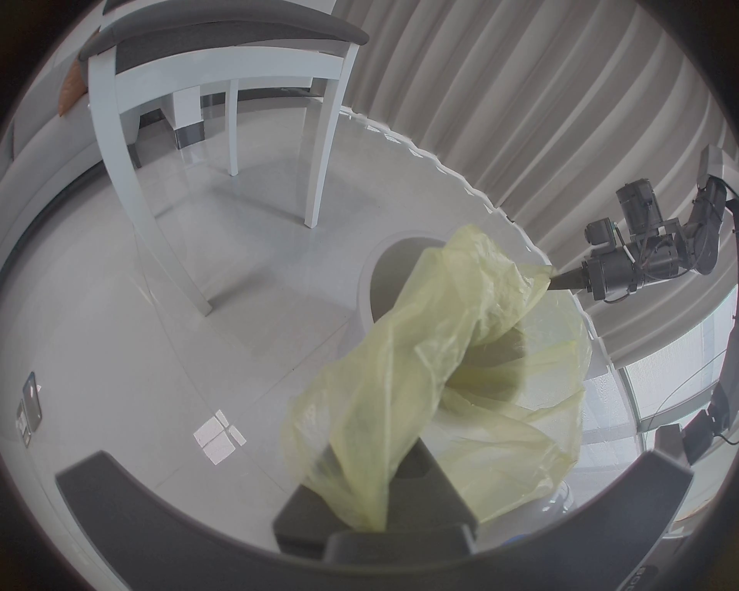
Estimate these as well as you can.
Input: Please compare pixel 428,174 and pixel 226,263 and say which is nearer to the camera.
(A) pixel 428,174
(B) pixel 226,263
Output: B
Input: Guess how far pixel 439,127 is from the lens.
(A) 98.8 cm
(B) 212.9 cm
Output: A
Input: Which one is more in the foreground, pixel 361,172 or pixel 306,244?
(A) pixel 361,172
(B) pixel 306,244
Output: B
